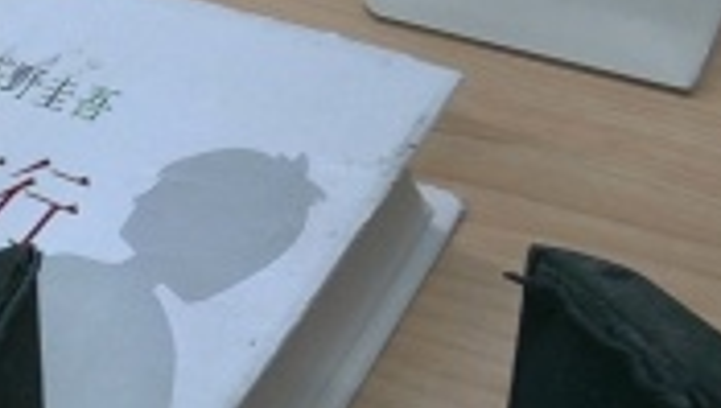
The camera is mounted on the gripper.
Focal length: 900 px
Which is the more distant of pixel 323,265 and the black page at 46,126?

Not in view

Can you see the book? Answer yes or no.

Yes

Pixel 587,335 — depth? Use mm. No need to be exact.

81

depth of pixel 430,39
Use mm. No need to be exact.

229

